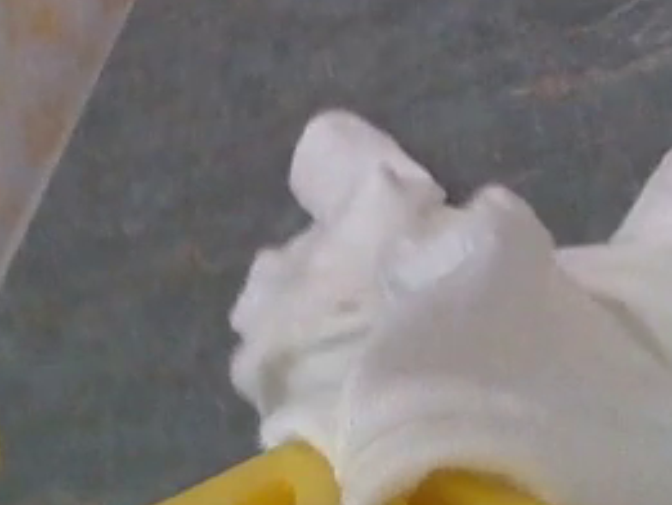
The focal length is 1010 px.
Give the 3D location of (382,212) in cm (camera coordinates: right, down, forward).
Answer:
(2.1, -1.8, 44.6)

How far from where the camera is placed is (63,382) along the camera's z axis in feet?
2.04

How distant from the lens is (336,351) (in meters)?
0.41

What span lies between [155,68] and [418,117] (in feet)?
0.80

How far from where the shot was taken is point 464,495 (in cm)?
8.3

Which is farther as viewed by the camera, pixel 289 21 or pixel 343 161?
pixel 289 21

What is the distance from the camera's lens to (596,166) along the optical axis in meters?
0.46

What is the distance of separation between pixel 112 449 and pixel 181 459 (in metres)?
0.05

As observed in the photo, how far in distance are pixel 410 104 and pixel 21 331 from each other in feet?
0.99

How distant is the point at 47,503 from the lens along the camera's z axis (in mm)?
588

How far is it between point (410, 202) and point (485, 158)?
64mm

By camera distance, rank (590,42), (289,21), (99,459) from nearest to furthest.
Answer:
(590,42), (99,459), (289,21)

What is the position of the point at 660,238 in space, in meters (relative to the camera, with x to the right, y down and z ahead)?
(0.138, -0.006, 0.427)

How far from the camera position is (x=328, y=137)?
1.736ft

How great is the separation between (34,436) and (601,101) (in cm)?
38.1

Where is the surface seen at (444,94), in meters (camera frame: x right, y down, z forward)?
(0.058, -0.085, 0.532)

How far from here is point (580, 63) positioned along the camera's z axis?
0.49 m

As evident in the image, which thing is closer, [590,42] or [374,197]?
[374,197]

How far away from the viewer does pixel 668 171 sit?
43.1 centimetres

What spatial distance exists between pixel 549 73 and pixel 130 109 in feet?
1.05

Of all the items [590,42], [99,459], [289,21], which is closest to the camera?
[590,42]

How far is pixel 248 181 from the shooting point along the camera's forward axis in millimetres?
595
